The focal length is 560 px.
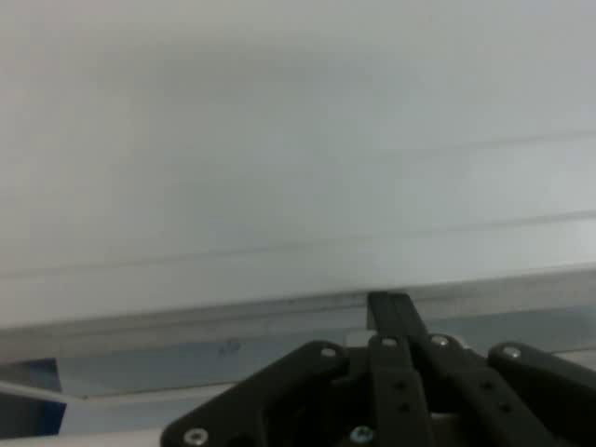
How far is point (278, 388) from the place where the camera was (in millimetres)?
116

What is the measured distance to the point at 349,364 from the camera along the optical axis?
132mm

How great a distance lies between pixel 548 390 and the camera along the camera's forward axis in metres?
0.125

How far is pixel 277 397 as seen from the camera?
0.113 m

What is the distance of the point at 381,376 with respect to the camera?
0.376ft

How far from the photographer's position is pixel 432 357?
12.8 centimetres
